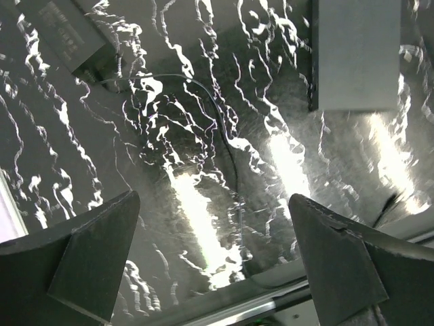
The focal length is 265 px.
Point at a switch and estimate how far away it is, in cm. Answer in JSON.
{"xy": [356, 55], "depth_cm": 32.1}
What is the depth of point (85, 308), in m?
0.091
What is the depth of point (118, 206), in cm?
11.9
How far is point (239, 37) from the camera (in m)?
0.347
